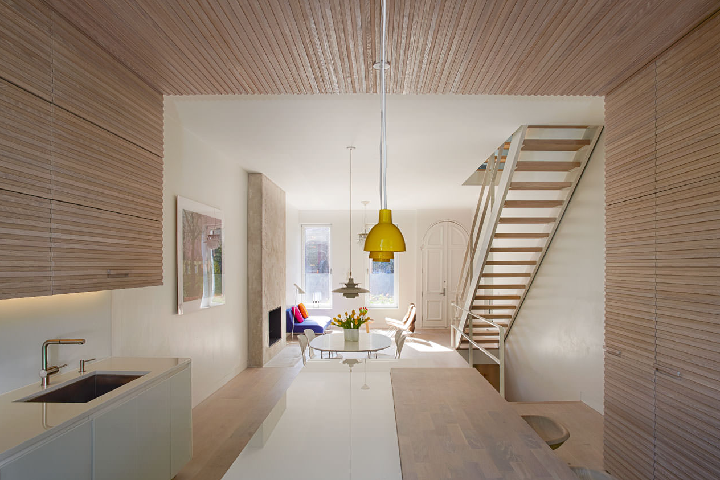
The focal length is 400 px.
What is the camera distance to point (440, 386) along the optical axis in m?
2.07

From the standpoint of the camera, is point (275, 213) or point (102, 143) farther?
point (275, 213)

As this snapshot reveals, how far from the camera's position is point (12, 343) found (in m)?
2.18

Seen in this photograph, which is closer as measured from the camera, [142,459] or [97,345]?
[142,459]

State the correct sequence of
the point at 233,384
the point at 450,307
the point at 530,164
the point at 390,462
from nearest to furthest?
the point at 390,462 → the point at 530,164 → the point at 233,384 → the point at 450,307

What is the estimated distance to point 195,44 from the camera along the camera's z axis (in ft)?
7.65

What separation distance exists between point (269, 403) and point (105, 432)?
2548 millimetres

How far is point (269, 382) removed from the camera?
5.16 m

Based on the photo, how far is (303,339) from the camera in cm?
455

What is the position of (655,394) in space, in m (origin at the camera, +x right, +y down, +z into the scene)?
(1.66, 0.87, 2.12)

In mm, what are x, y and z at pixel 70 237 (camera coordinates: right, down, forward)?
(-1426, -5, 2106)

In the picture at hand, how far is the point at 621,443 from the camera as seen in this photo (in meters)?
2.39

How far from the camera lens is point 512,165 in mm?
4052

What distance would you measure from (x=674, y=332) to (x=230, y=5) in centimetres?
275

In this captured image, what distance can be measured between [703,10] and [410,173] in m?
4.20

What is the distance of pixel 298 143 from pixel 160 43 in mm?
2295

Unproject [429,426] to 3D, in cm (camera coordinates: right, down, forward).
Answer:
(28, 74, 154)

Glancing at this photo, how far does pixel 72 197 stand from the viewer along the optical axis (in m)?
2.12

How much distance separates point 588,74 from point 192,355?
4188 millimetres

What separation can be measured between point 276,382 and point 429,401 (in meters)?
3.76

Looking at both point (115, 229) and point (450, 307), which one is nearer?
point (115, 229)

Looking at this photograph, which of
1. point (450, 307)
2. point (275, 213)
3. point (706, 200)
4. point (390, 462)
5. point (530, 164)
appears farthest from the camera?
point (450, 307)

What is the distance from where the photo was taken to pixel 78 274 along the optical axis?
7.04 feet
